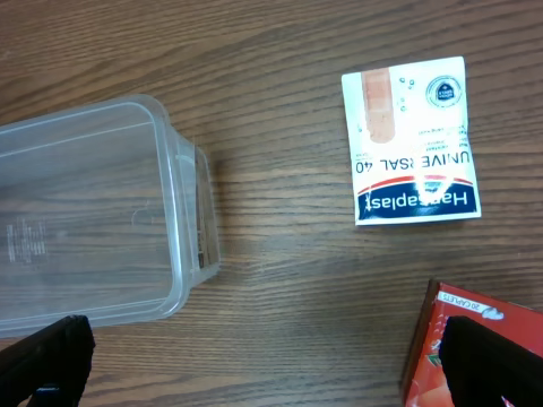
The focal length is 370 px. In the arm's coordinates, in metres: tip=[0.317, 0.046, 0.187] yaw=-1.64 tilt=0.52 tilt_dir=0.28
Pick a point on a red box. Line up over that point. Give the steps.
Red box: at (525, 326)
Where the gripper would land: (311, 260)
Gap right in the picture ≈ 0.135 m
Gap up in the picture ≈ -0.034 m
Picture right, in the arm's axes = (cos(yaw), sin(yaw)) = (cos(-1.64), sin(-1.64)) = (-0.069, -0.998)
Picture up, in the arm's axes = (-sin(yaw), cos(yaw)) = (0.998, -0.069)
Move = gap right × picture right + gap up × picture up = 0.135 × (-0.069, -0.998) + (-0.034) × (0.998, -0.069) = (-0.043, -0.132) m
Goal = tip + move = (0.317, 0.046) + (-0.043, -0.132) = (0.274, -0.086) m
Length of the move = √((-0.043)² + (-0.132)²) = 0.139 m
Lined up to begin with (within 0.02 m)? 0.139 ≥ 0.02, so no
